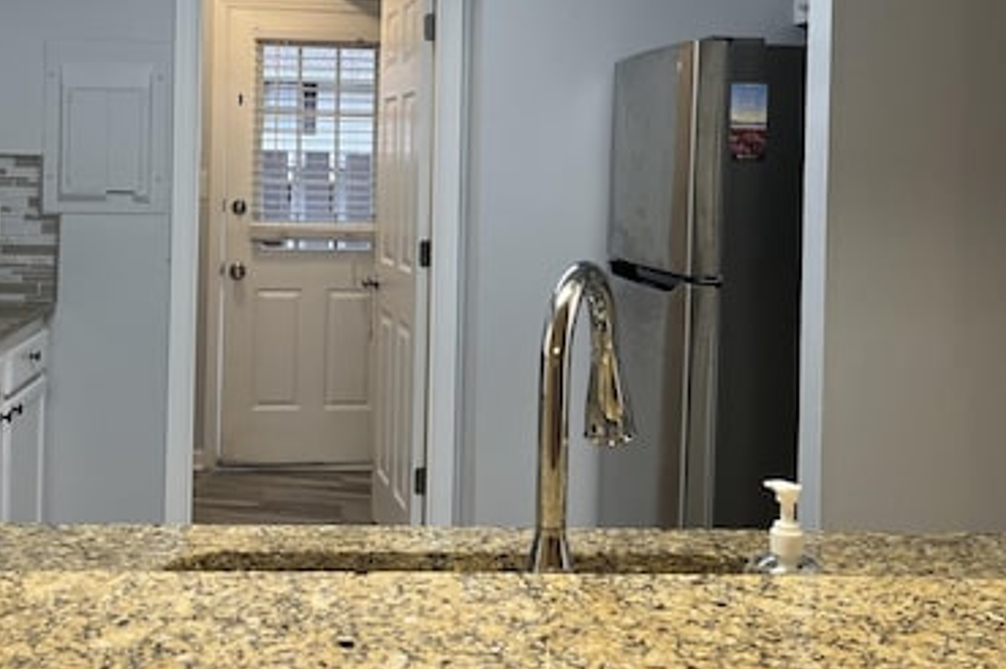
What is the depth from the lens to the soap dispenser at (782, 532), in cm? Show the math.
Opposite edges: (781, 478), (781, 574)
Physical size across the line of sight ≈ 9.0 cm
Size in pixels = 574 - 478 = 96 px
Focal length ≈ 1200 px
Depth = focal length · physical size / size in pixels = 1200 · 9.0 / 96 = 112.5 cm
